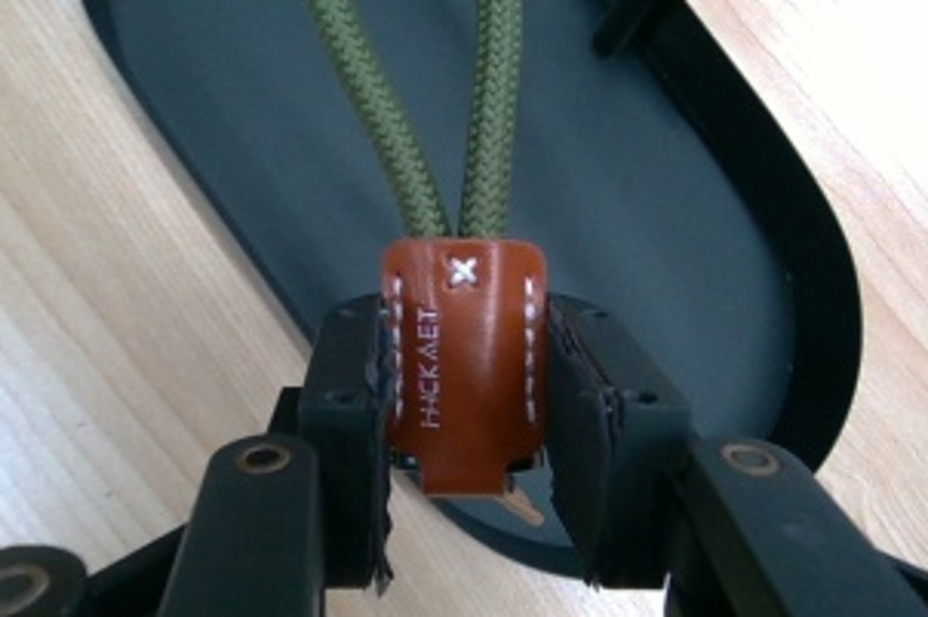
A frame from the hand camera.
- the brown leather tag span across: 19 mm
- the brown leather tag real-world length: 31 mm
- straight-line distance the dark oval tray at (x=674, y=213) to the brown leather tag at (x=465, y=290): 172 mm
